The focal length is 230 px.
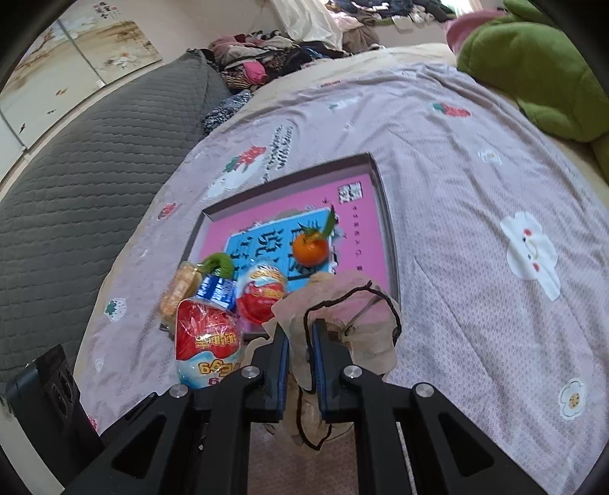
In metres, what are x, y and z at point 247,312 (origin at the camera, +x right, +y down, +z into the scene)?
(-0.050, 0.041, 0.204)

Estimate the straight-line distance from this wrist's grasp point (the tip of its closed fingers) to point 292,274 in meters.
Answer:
0.13

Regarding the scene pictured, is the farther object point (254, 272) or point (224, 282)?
point (224, 282)

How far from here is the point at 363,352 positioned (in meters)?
0.10

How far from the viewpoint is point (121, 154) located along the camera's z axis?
64.7 centimetres

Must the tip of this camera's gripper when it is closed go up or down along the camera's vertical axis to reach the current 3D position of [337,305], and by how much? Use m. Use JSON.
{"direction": "up", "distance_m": 0.018}

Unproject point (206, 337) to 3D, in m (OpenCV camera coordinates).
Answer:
(-0.060, 0.045, 0.134)

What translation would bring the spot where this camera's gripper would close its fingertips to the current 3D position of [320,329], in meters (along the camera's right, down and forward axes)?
(0.007, -0.009, -0.032)

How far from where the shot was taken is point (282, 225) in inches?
12.11

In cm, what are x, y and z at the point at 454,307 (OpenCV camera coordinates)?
(12.7, 3.4, 16.3)

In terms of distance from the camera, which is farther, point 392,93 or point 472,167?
point 392,93

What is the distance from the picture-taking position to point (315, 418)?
0.10 meters

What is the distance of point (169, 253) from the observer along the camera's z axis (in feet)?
1.36

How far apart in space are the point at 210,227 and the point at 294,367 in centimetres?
35.6

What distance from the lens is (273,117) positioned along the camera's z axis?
582 mm

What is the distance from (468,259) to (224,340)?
0.698 feet

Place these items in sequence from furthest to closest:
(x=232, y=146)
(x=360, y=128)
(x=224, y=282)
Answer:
1. (x=232, y=146)
2. (x=360, y=128)
3. (x=224, y=282)

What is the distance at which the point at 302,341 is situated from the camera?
3.90 inches

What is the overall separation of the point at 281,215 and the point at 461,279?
239 mm

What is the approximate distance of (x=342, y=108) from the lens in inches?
17.11

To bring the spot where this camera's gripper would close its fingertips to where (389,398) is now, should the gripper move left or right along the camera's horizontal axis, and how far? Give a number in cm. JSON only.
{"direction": "right", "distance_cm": 2.5}

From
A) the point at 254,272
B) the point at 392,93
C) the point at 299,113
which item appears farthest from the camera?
the point at 299,113

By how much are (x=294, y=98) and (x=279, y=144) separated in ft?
1.00

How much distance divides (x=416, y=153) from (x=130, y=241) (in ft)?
2.61

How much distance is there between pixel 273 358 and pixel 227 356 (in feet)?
0.21

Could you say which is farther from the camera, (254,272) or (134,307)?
(134,307)

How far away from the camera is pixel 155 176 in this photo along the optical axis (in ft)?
2.59
